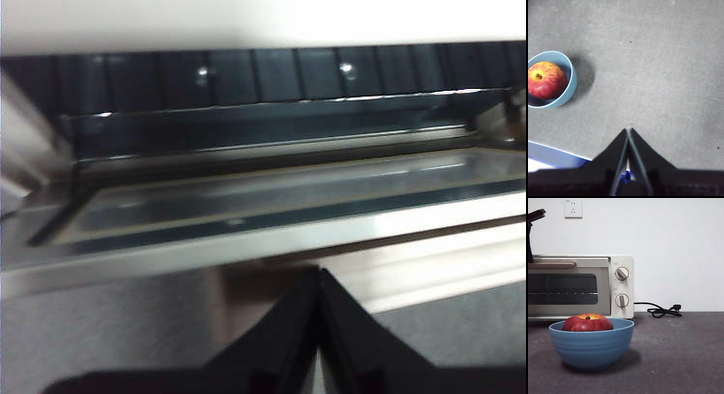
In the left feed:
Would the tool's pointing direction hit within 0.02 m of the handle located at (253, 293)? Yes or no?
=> No
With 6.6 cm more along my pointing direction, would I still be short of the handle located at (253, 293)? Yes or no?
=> No
